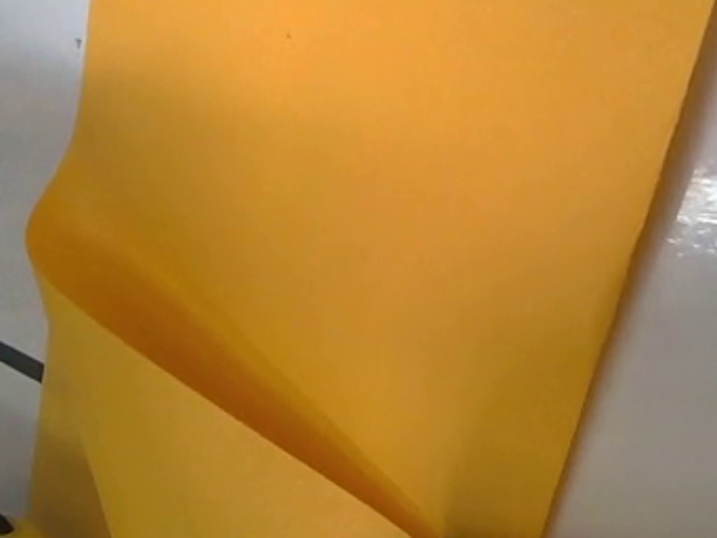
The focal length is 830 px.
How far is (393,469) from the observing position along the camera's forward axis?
99mm

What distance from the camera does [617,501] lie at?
0.081 meters

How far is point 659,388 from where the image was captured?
0.077m

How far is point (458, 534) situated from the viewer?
0.308 ft

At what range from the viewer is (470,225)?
0.088 meters

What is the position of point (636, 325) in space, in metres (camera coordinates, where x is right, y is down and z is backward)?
(0.027, 0.005, -0.078)

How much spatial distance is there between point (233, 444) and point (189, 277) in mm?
24

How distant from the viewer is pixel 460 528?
0.093 metres

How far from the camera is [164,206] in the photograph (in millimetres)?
121

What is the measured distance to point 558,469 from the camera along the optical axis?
84 millimetres

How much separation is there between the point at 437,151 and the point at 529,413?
3.0 centimetres

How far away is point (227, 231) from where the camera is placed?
113 mm

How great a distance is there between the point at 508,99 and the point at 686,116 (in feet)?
0.059

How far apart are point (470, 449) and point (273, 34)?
55 mm

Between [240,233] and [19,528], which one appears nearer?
[240,233]

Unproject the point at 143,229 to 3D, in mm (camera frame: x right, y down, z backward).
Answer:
(-32, -6, -126)

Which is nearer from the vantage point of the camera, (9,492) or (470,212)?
(470,212)

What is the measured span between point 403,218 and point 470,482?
0.031 m

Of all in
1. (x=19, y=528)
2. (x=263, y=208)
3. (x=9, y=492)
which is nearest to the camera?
(x=263, y=208)

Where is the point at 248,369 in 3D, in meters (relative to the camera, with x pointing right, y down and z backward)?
(-0.015, 0.014, -0.113)

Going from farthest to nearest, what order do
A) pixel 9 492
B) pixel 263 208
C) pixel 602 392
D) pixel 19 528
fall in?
pixel 9 492, pixel 19 528, pixel 263 208, pixel 602 392

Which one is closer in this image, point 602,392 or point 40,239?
point 602,392

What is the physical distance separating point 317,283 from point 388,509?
0.029 metres
